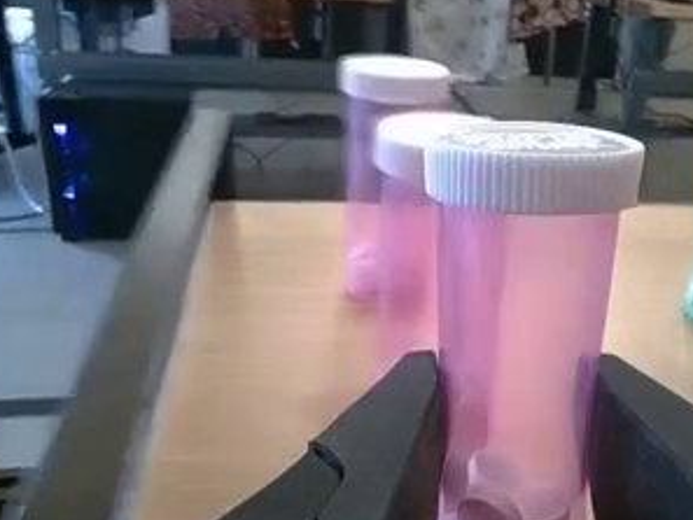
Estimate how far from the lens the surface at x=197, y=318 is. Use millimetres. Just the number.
201
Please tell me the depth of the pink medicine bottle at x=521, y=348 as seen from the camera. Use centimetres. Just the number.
8.9
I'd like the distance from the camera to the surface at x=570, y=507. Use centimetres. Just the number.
9.7
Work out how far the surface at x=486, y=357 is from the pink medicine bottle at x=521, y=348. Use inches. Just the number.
0.2
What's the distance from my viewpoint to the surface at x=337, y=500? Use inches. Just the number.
2.6
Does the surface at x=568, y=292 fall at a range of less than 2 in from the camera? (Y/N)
N
